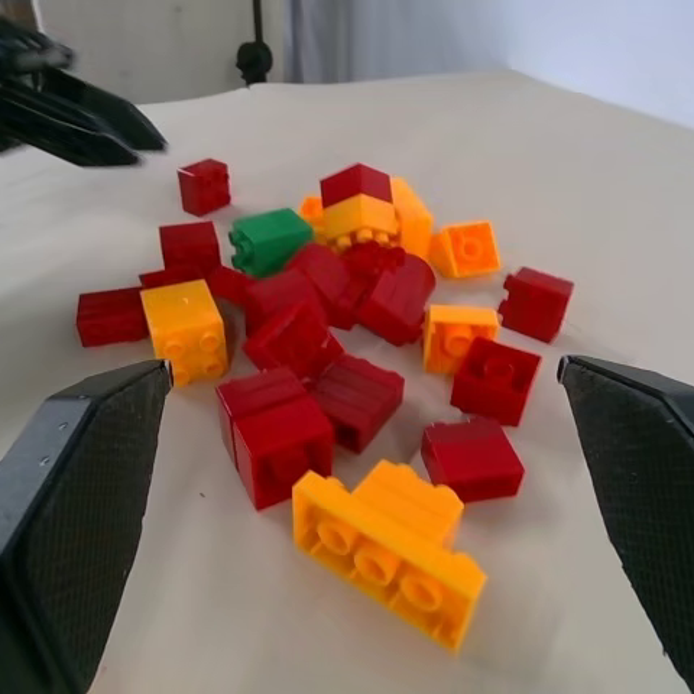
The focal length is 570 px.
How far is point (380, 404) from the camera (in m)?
0.232
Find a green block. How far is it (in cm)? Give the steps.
Pixel: (268, 239)
Edge pixels: (236, 251), (311, 234)
Size in pixels = sqrt((311 - 236)^2 + (251 - 234)^2) = 77 px
Real size: about 4.3 cm
Depth = focal length * real size / size in pixels = 570 * 4.3 / 77 = 31.8 cm
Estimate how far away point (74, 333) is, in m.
0.285
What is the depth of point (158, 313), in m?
0.252
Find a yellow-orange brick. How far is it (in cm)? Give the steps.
Pixel: (383, 535)
Edge pixels: (306, 474), (481, 590)
Size in pixels = sqrt((481 - 306)^2 + (590 - 474)^2) = 210 px
Real size: about 6.1 cm
Depth = focal length * real size / size in pixels = 570 * 6.1 / 210 = 16.6 cm
